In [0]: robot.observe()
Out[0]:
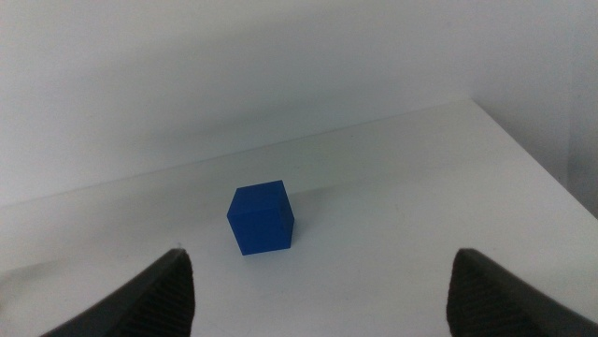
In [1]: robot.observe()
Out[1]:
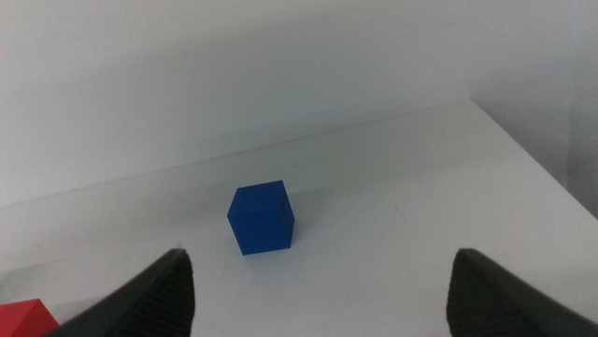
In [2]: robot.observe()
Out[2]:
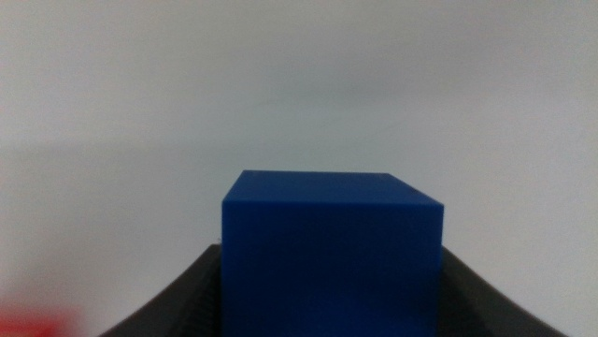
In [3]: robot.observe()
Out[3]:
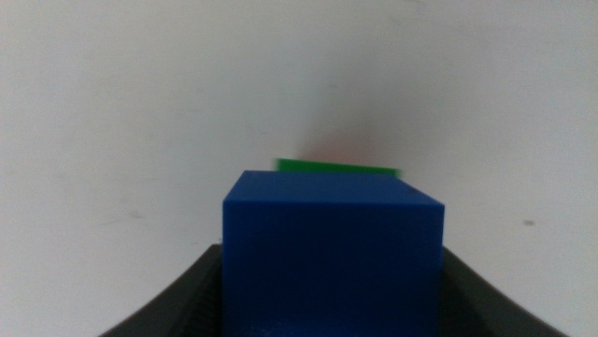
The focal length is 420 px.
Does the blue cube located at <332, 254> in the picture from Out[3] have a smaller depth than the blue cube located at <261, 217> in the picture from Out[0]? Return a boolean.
true
